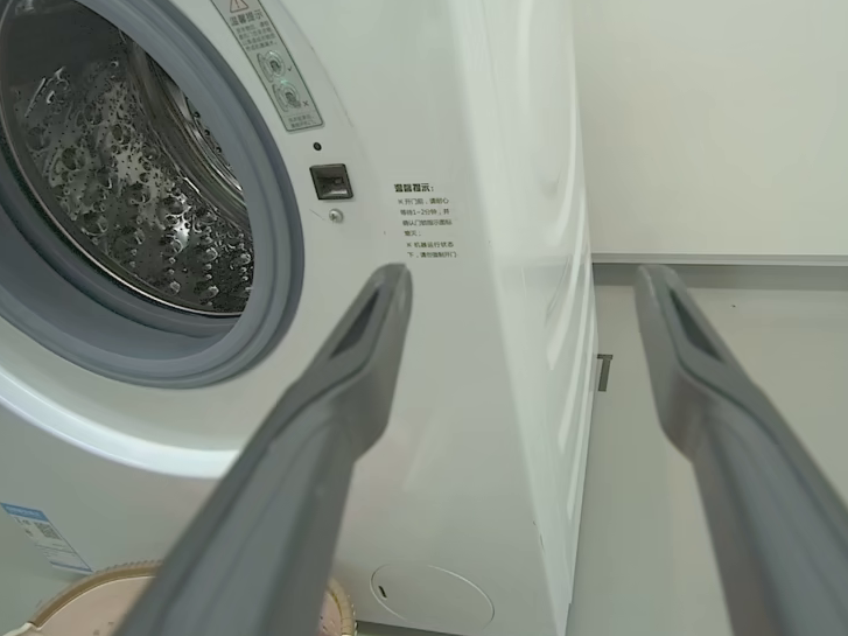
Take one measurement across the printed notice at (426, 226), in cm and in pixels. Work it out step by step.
Real span ≈ 3.8 cm
Opposite edges: (422, 183), (429, 258)
Span in pixels = √((429 - 422)² + (258 - 183)²) = 75 px
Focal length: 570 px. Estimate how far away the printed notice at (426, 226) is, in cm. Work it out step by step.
Depth = focal length × real span / span in pixels = 570 × 3.8 / 75 = 28.9 cm
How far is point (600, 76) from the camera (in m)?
0.762
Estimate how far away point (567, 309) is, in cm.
51.0
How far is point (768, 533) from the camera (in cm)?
6.1
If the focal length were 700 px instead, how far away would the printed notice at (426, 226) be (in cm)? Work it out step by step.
Depth = focal length × real span / span in pixels = 700 × 3.8 / 75 = 35.5 cm
